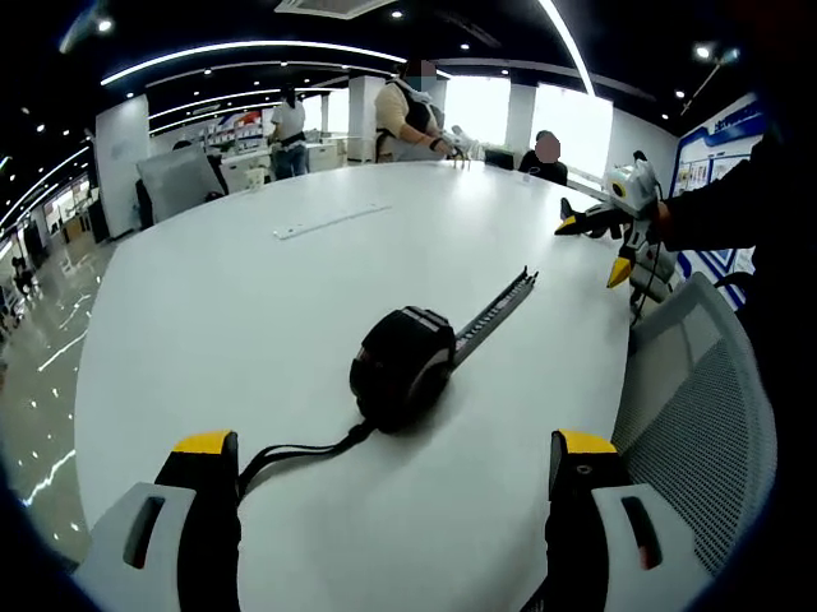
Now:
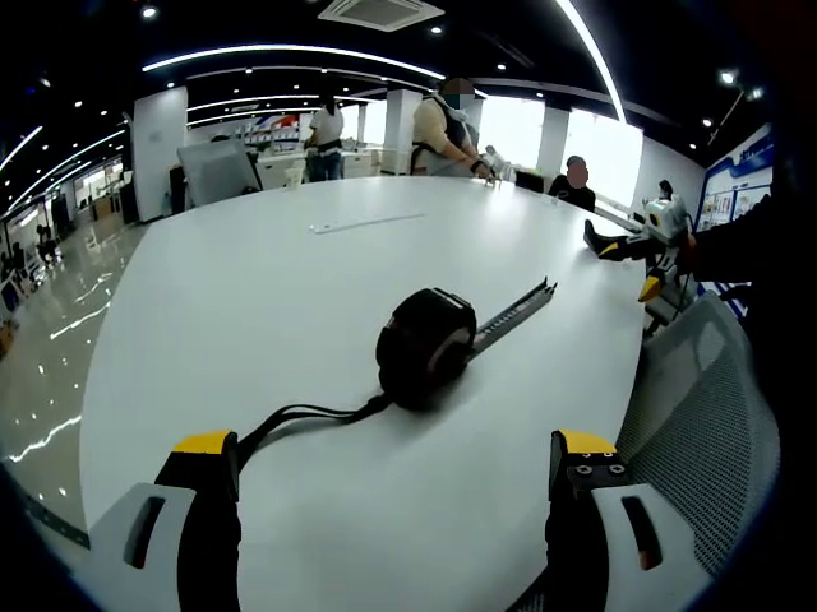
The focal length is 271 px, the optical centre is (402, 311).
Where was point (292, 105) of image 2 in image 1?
[254, 101]
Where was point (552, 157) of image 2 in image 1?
[520, 133]
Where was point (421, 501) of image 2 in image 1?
[416, 527]
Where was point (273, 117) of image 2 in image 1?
[236, 116]
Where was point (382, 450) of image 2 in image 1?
[370, 480]
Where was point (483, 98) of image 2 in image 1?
[446, 79]
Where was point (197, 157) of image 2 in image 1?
[158, 168]
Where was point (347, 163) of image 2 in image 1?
[313, 155]
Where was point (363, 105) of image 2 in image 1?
[325, 94]
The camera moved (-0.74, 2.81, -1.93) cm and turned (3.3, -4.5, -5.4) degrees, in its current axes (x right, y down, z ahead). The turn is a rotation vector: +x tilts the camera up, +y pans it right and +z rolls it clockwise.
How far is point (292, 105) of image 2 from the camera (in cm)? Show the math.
Same point in image 1: (254, 101)
Lens distortion: too large to triangulate
Depth by eye ≈ 447.9 cm
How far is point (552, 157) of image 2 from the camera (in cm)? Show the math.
Same point in image 1: (520, 133)
Lens distortion: too large to triangulate
Depth by eye ≈ 399.9 cm
